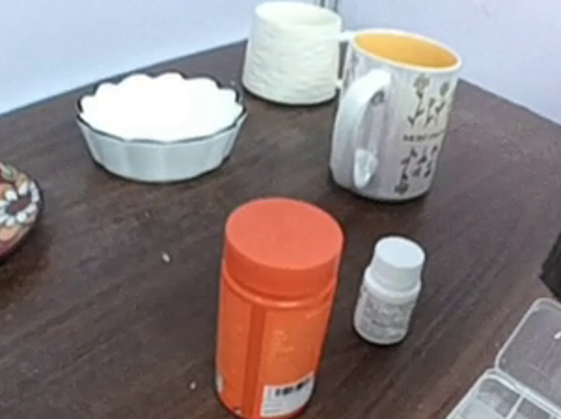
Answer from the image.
Question: Before the grasp: does the small upright white bottle at pixel (390, 291) fit within a 7 centimeters grip aperture?
Answer: yes

Question: how long is the thing, the small upright white bottle at pixel (390, 291)
Answer: 6.6 centimeters

Question: Please identify which of the small upright white bottle at pixel (390, 291) and the orange bottle at pixel (276, 310) is nearest the camera.
Answer: the orange bottle

